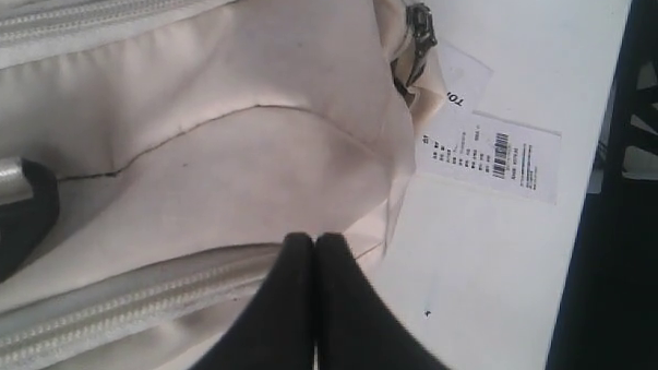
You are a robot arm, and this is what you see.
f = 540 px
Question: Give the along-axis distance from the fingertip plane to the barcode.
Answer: Approximately 9.0in

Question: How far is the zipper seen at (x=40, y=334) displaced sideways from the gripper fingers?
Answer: 2.4in left

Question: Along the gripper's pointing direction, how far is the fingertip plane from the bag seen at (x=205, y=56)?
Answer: Approximately 1.6in

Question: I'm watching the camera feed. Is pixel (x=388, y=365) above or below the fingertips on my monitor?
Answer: Below

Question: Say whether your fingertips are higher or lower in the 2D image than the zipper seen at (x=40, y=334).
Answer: Higher

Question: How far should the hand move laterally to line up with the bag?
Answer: 1.1in left

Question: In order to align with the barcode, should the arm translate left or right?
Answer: Right

